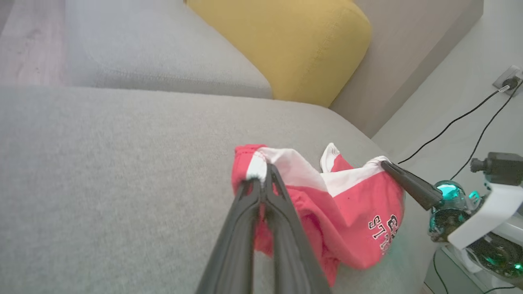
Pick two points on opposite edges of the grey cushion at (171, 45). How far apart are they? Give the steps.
Real span ≈ 53.2 cm
Edge pixels: (66, 38), (236, 50)
Span in pixels = √((236 − 66)² + (50 − 38)²) = 170 px
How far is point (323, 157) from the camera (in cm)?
37.2
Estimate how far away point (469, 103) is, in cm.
80.1
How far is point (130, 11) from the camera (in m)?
0.626
